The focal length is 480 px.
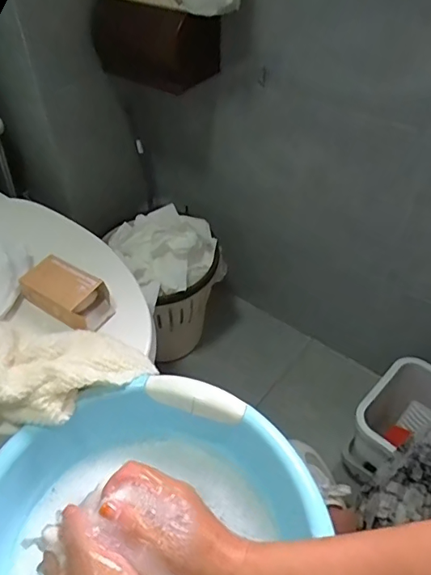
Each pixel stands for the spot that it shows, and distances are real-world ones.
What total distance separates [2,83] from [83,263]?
454mm

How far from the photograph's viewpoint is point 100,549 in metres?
0.350

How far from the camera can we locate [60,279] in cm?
62.5

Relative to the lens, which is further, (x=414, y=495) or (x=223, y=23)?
(x=223, y=23)

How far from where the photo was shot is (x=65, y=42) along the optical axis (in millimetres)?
799

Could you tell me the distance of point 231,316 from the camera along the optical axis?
1229mm

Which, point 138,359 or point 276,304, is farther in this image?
point 276,304

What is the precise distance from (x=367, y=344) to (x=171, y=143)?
23.57 inches

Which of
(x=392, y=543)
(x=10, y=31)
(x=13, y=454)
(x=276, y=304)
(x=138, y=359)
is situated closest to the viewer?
(x=392, y=543)

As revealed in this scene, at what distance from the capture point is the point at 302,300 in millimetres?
1097

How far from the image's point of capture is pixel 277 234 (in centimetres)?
102.0

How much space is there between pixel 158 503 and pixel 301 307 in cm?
78.7

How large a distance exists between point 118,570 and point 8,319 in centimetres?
35.7

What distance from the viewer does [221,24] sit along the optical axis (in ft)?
2.534

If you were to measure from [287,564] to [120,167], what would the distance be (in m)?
0.811

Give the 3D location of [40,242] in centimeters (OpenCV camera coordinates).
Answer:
(-27.1, -7.1, 72.0)

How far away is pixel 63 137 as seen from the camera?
87.6 cm

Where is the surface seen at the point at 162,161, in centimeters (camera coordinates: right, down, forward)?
(-12.0, -28.7, 106.7)

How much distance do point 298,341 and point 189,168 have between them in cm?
49.5

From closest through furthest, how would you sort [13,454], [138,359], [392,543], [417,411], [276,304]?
[392,543]
[13,454]
[138,359]
[417,411]
[276,304]

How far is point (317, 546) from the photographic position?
14.59 inches

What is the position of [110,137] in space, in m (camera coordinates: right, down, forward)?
(-0.214, -0.305, 0.945)

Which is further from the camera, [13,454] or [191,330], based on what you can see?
[191,330]
